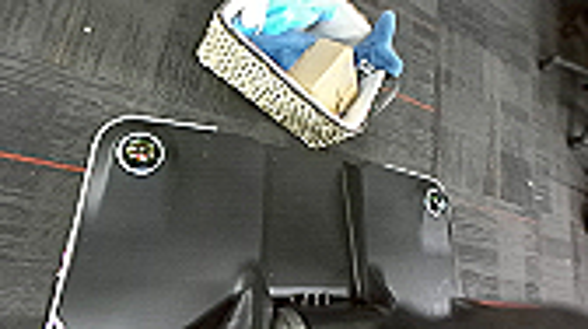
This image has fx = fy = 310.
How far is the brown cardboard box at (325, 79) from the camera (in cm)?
69.4
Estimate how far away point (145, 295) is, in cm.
37.0
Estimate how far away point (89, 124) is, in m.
0.622
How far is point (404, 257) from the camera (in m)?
0.577
